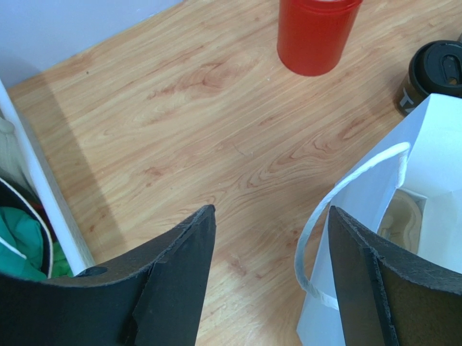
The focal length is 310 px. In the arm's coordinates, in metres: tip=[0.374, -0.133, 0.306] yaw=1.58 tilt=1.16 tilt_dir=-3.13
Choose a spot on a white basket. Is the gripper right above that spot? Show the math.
White basket: pixel (32, 164)
Spot straight below the gripper: (272, 248)
Gap right in the image ≈ -0.267 m
Gap up in the image ≈ 0.081 m
Image right, in the arm's axes = (cos(yaw), sin(yaw)) = (cos(1.58), sin(1.58)) = (-0.009, 1.000)
Image up, in the arm's axes = (-sin(yaw), cos(yaw)) = (-1.000, -0.009)
Move = gap right × image right + gap up × image up = -0.267 × (-0.009, 1.000) + 0.081 × (-1.000, -0.009) = (-0.079, -0.268) m
Goal = tip + move = (0.374, -0.133) + (-0.079, -0.268) = (0.295, -0.401) m
Length of the move = √((-0.079)² + (-0.268)²) = 0.279 m
Lined up (within 0.02 m)? 0.279 ≥ 0.02, so no
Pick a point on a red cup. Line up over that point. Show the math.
Red cup: pixel (318, 32)
Spot straight below the gripper: (272, 248)
Gap right in the image ≈ 0.056 m
Gap up in the image ≈ 0.261 m
Image right, in the arm's axes = (cos(yaw), sin(yaw)) = (cos(1.58), sin(1.58)) = (-0.009, 1.000)
Image up, in the arm's axes = (-sin(yaw), cos(yaw)) = (-1.000, -0.009)
Move = gap right × image right + gap up × image up = 0.056 × (-0.009, 1.000) + 0.261 × (-1.000, -0.009) = (-0.262, 0.054) m
Goal = tip + move = (0.374, -0.133) + (-0.262, 0.054) = (0.112, -0.079) m
Length of the move = √((-0.262)² + 0.054²) = 0.268 m
Lined up to begin with (within 0.02 m)? 0.268 ≥ 0.02, so no
